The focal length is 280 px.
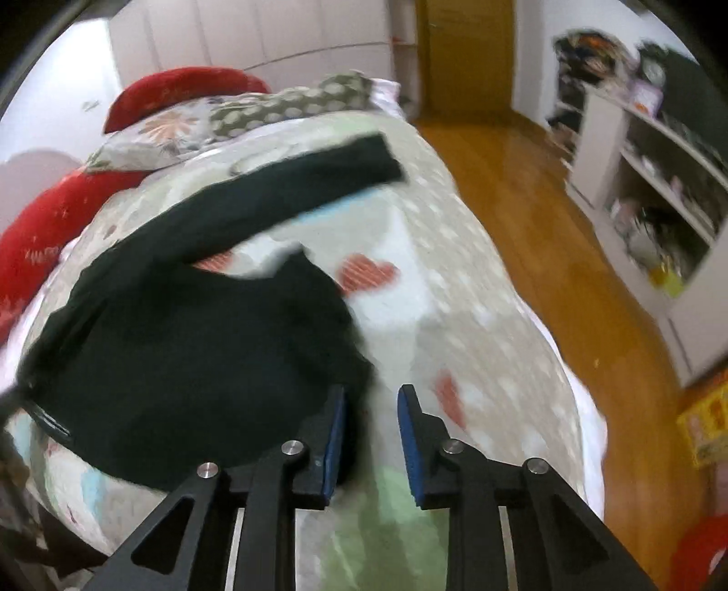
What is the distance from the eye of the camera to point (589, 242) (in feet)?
3.187

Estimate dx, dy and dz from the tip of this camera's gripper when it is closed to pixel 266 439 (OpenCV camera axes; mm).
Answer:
(-55, 26, 6)

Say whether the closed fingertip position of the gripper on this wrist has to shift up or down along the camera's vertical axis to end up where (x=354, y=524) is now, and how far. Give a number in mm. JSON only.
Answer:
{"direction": "down", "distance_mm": 64}

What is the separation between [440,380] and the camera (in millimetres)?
160

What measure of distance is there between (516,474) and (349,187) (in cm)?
28.1

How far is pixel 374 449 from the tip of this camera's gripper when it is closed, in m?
0.032

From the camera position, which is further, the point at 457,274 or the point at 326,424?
the point at 457,274

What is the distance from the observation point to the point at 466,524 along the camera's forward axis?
1.88 inches

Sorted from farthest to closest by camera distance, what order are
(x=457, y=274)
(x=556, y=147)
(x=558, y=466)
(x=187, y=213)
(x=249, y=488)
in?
(x=556, y=147) → (x=187, y=213) → (x=457, y=274) → (x=558, y=466) → (x=249, y=488)

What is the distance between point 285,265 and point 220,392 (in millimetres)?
108

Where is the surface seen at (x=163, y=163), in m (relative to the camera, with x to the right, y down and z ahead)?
(-0.540, -0.424, 0.512)

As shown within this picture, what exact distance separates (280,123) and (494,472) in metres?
0.715

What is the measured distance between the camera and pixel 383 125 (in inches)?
16.49

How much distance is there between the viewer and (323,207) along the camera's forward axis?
0.865 feet

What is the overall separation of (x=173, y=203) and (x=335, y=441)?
49.2cm

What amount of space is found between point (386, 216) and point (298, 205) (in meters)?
0.091

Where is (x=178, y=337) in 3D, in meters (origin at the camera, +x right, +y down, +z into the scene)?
(-0.144, 0.011, 0.181)

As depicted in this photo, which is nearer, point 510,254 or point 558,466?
point 558,466

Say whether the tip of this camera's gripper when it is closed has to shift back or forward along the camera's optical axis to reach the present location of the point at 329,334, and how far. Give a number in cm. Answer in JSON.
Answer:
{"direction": "forward", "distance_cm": 3.6}

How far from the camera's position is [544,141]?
5.384 feet

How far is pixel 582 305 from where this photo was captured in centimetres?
80.7

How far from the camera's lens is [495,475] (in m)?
0.066

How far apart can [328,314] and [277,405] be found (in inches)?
2.52

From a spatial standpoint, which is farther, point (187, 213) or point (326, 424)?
point (187, 213)

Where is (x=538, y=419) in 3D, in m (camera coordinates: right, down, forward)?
(0.103, 0.058, 0.138)

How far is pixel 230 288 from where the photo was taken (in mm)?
202

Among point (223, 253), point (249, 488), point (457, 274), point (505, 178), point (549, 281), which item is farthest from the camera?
point (505, 178)
